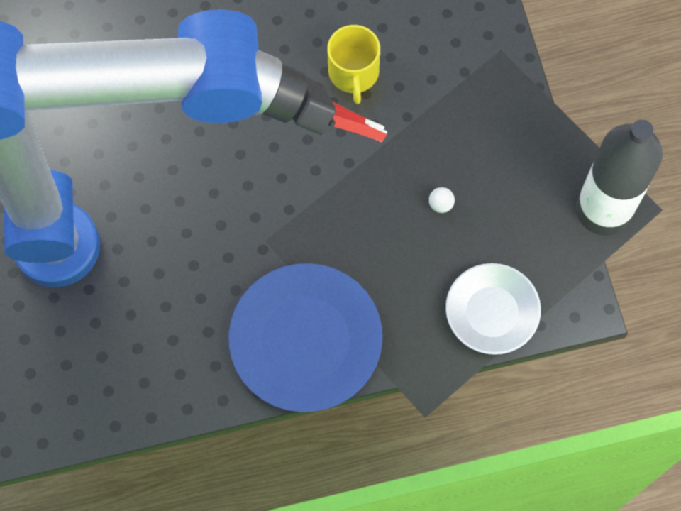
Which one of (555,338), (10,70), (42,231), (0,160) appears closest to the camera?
(10,70)

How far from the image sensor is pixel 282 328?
213.5 cm

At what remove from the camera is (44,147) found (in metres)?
2.241

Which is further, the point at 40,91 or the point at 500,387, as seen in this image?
the point at 500,387

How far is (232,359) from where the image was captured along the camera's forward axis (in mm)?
2101

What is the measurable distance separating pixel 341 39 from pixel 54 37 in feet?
1.578

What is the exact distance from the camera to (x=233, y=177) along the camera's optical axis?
87.44 inches

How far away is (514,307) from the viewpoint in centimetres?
214.3

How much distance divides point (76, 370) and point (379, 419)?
1.029 meters

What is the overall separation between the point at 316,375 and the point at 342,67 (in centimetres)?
49.0

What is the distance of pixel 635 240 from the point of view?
3136 mm

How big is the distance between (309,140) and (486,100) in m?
0.297

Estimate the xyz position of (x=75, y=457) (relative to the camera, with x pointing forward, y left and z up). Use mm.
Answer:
(2078, 397, -303)

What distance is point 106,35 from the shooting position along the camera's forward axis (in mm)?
2305

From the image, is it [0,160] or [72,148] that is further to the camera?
[72,148]

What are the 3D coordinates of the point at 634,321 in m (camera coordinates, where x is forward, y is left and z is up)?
(3.075, -0.652, -0.146)

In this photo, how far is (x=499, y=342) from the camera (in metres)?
2.119
